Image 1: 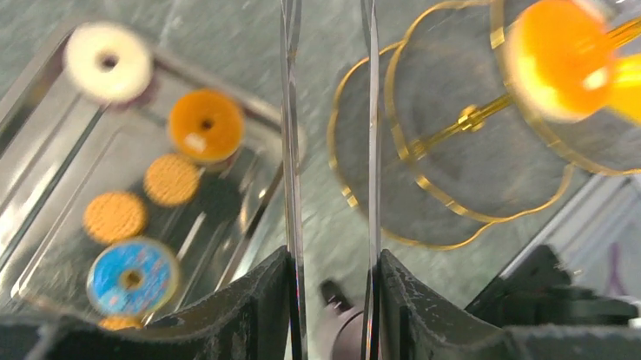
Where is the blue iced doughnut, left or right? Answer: left
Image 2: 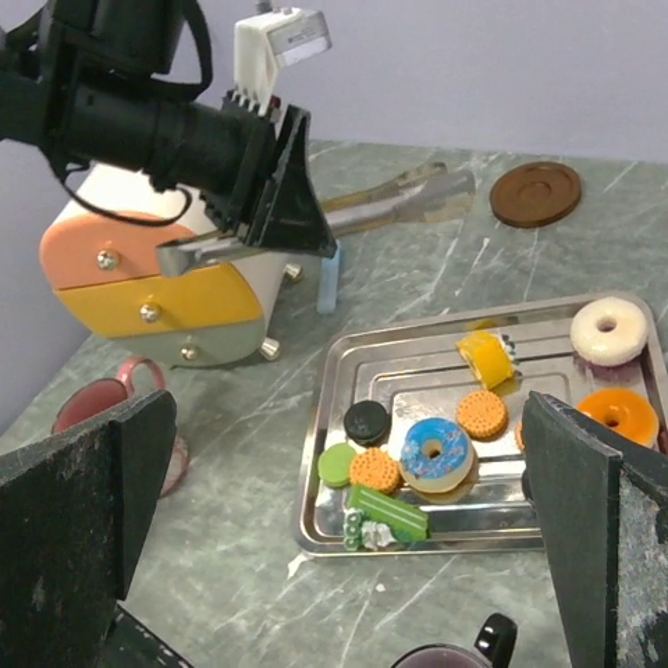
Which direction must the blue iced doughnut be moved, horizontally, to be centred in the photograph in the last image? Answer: left
